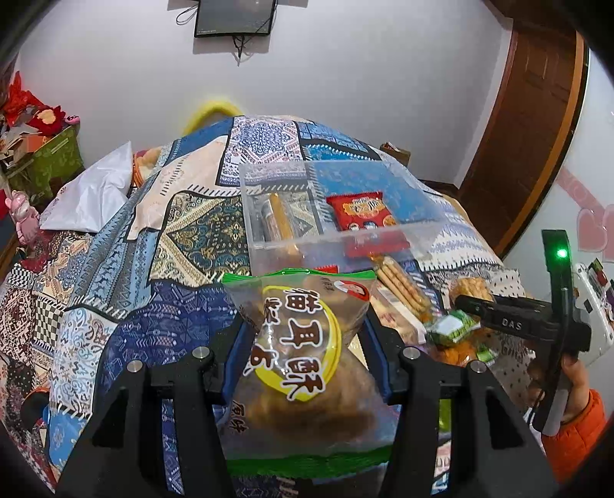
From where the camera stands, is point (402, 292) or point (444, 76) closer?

Point (402, 292) is closer to the camera.

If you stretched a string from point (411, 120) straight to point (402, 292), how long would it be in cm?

About 168.7 cm.

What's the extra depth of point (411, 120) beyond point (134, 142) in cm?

Around 37.2 cm, I think.

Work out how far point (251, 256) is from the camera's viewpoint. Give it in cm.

Around 21.2 cm.

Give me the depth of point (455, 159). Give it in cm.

Maybe 177.6 cm.

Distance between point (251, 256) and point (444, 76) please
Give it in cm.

About 191.2 cm apart.

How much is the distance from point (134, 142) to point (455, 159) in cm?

Roughly 255.7 cm in a straight line.

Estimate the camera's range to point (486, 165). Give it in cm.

Somewhere near 156.8 cm.

